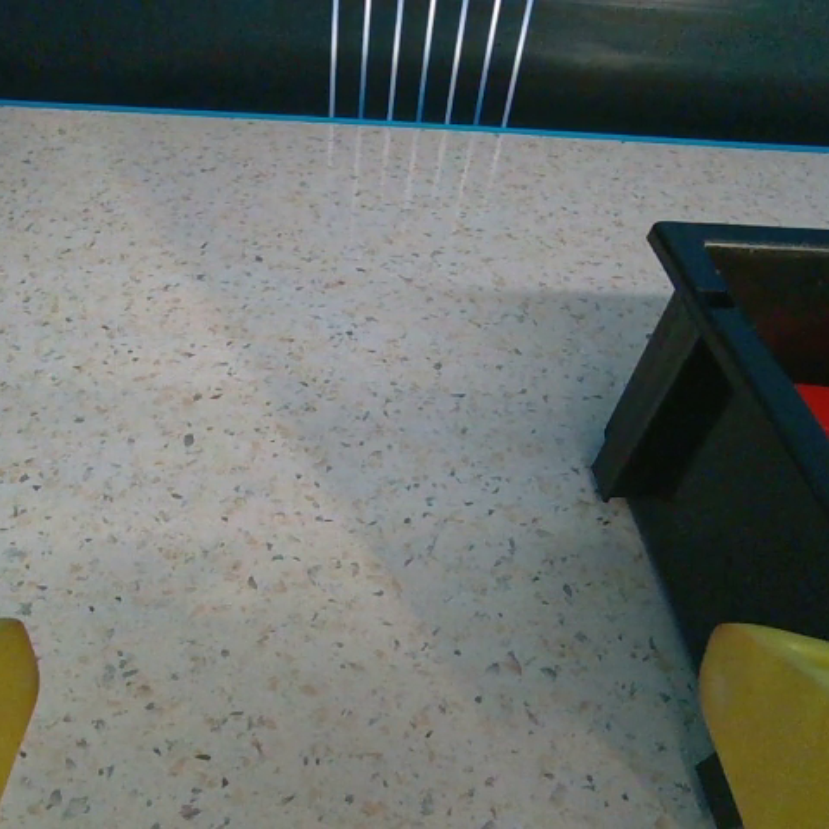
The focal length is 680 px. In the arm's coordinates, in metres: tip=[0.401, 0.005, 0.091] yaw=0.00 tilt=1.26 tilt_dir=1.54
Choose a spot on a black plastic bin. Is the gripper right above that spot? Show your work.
Black plastic bin: pixel (760, 527)
Spot straight below the gripper: (336, 817)
Error right in the image ≈ 0.090 m
Error up in the image ≈ 0.046 m
Image right, in the arm's axes = (cos(yaw), sin(yaw)) = (cos(0.00), sin(0.00)) = (1.000, 0.000)
Image up, in the arm's axes = (-sin(yaw), cos(yaw)) = (0.000, 1.000)
Move = error right × image right + error up × image up = 0.090 × (1.000, 0.000) + 0.046 × (0.000, 1.000) = (0.090, 0.046) m
Target = tip + move = (0.401, 0.005) + (0.090, 0.046) = (0.491, 0.051) m
Length of the move = √(0.090² + 0.046²) = 0.101 m
Lined up (within 0.02 m)? 0.101 ≥ 0.02, so no
